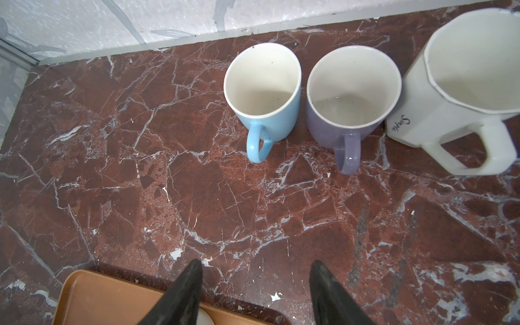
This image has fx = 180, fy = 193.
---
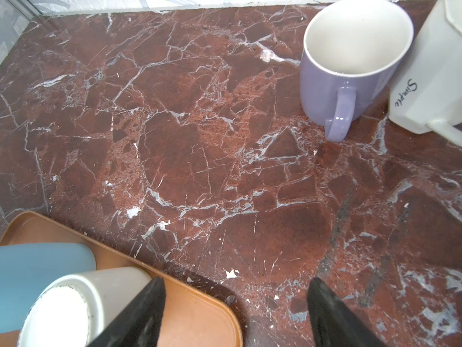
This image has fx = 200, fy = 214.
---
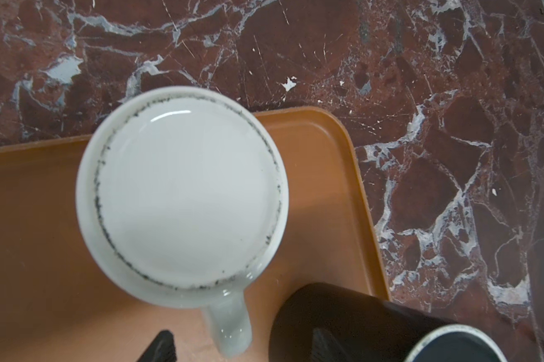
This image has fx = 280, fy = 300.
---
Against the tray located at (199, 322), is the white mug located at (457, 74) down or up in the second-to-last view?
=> Up
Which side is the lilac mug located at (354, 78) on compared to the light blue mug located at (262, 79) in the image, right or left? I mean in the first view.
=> Right
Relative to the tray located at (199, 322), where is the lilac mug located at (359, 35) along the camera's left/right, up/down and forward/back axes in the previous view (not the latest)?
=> 6.7 inches to the right, 11.2 inches up, 0.0 inches back
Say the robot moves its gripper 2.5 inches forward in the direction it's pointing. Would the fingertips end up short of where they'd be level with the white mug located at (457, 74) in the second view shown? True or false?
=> True
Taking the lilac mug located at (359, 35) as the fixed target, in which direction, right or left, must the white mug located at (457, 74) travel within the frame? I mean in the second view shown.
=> Left
